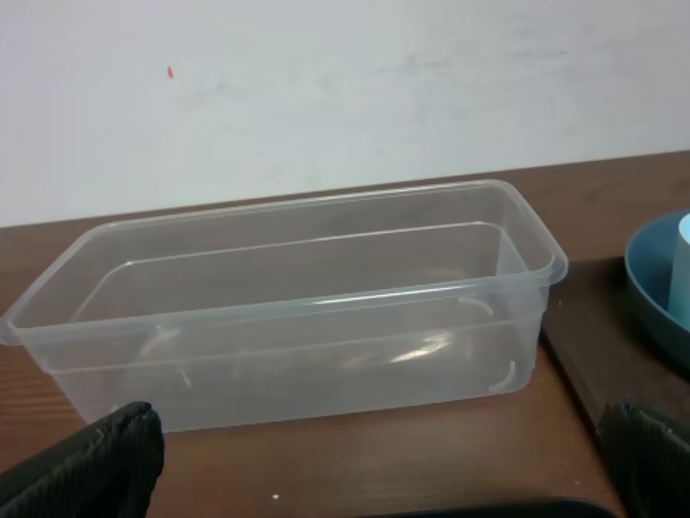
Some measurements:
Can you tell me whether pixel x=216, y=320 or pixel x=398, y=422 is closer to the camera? pixel x=216, y=320
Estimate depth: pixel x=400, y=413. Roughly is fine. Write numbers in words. two hundred ninety-four millimetres
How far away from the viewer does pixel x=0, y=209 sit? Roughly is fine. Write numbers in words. six hundred seven millimetres
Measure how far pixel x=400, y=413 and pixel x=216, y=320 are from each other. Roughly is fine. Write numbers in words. one hundred thirty-one millimetres
